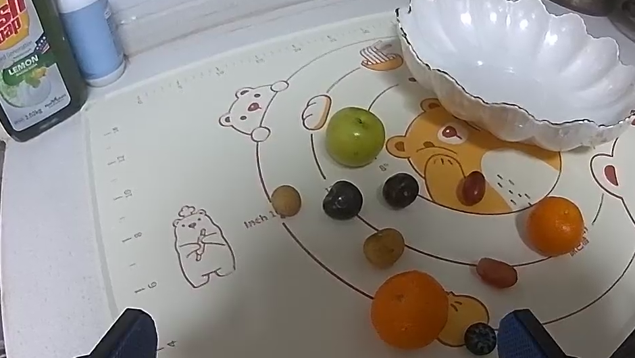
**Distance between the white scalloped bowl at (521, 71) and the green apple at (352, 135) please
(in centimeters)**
27.5

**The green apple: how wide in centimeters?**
4.7

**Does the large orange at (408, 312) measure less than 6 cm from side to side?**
yes

